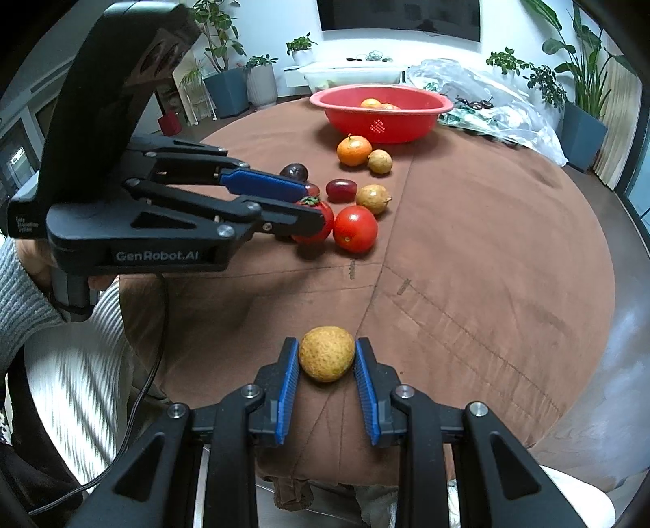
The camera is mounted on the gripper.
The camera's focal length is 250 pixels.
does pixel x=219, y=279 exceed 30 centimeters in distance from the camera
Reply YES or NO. NO
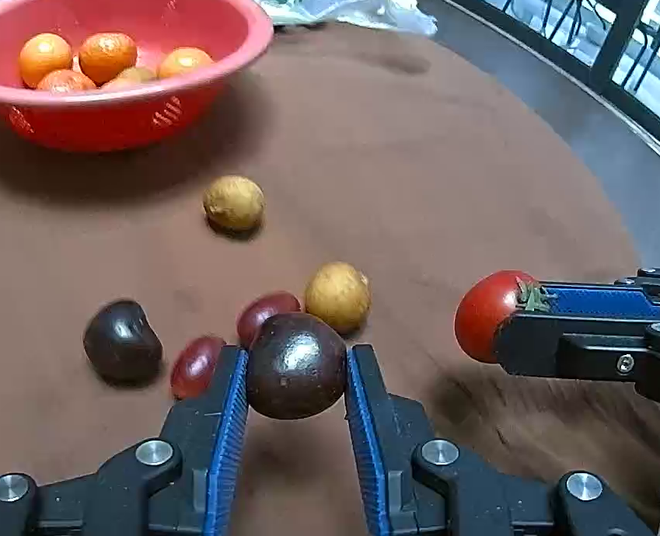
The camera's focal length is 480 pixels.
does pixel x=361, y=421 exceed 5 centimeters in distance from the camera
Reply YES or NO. YES
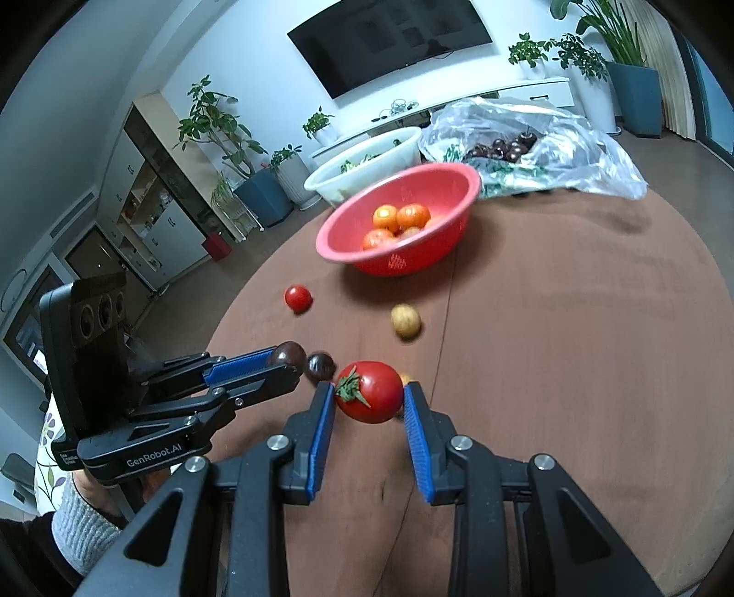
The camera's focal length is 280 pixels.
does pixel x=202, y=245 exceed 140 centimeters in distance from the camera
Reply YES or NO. YES
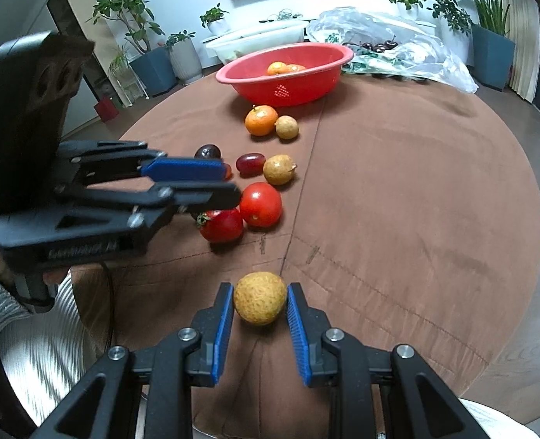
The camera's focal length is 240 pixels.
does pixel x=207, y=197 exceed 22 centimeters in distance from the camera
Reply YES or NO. NO
